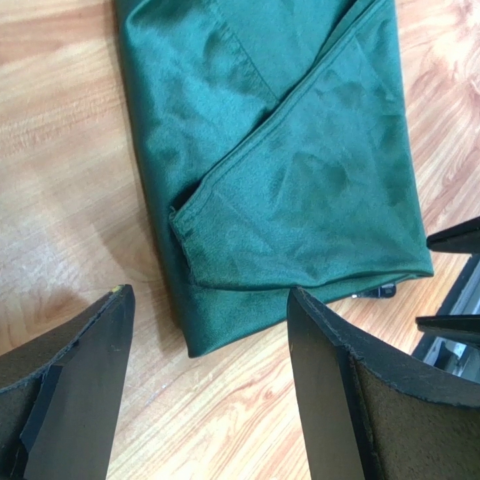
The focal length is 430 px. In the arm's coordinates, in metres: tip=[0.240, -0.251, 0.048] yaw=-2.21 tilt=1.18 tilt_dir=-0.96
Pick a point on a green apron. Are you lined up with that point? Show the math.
Green apron: pixel (267, 95)
Going straight down, the gripper lands at: (148, 304)
Offset right in the image ≈ 0.066 m
Offset up in the image ≈ 0.118 m
Image right, in the arm's axes = (cos(yaw), sin(yaw)) = (cos(-2.21), sin(-2.21)) = (-0.597, -0.803)
Image up, in the arm's axes = (-sin(yaw), cos(yaw)) = (0.803, -0.597)
Move = offset right × image right + offset up × image up = 0.066 × (-0.597, -0.803) + 0.118 × (0.803, -0.597) = (0.055, -0.123) m
Target = tip + move = (0.240, -0.251) + (0.055, -0.123) = (0.295, -0.374) m
Length of the move = √(0.055² + (-0.123)²) = 0.135 m
Lined up (within 0.02 m)? 0.135 ≥ 0.02, so no
